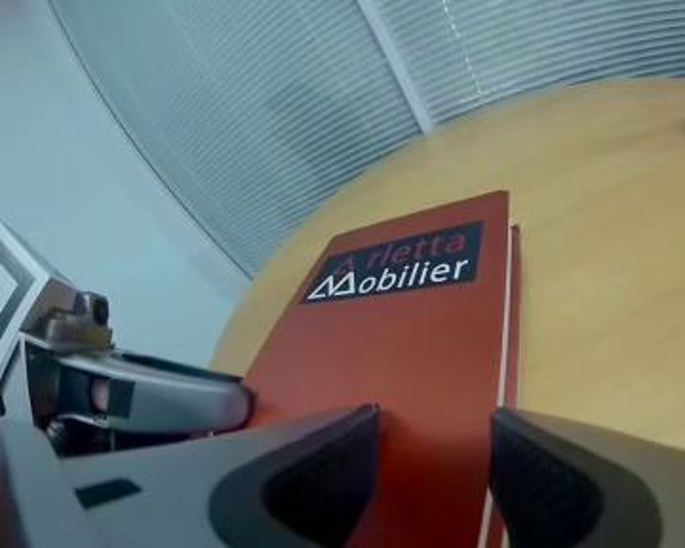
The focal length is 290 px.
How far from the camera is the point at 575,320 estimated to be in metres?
0.15

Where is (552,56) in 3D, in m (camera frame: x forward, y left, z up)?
(0.478, -0.498, 0.572)

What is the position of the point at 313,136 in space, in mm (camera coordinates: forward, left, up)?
(896, 112, 442)

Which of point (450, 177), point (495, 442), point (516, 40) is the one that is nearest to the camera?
point (495, 442)

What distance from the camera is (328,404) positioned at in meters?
0.13

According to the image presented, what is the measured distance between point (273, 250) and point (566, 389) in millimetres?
1286

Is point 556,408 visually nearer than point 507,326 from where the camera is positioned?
No

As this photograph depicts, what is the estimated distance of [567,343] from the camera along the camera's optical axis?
0.14m

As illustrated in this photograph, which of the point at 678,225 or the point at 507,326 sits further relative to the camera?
the point at 678,225

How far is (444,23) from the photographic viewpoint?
0.55m

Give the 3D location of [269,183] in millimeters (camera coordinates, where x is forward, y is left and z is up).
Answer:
(1079, 284, 333)

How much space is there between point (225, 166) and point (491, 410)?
1.21 meters

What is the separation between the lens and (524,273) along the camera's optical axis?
0.20 meters

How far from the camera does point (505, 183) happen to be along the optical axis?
0.31 meters

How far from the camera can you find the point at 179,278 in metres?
1.28

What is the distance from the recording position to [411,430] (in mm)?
103

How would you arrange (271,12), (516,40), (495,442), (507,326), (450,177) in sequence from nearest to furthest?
(495,442) < (507,326) < (450,177) < (516,40) < (271,12)

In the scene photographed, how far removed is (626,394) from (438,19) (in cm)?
84.7

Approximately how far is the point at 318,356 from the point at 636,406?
17.5 cm

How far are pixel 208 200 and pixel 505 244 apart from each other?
1.32 m

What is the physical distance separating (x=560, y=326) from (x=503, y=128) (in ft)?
1.53

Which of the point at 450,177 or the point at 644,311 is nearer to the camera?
the point at 644,311

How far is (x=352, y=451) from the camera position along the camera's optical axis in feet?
0.29
